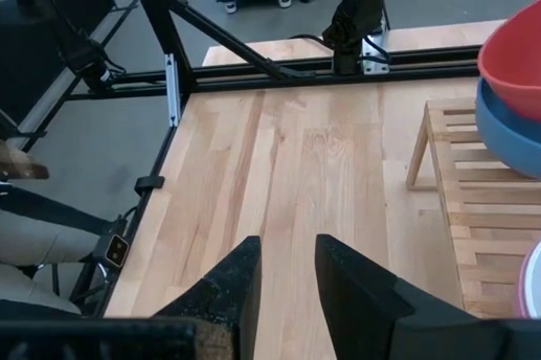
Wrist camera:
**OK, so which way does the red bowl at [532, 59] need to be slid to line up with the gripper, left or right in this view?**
left

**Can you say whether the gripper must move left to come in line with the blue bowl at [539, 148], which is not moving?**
No.

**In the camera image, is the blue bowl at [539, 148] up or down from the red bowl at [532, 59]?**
down

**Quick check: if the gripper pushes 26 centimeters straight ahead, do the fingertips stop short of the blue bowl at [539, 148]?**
No.

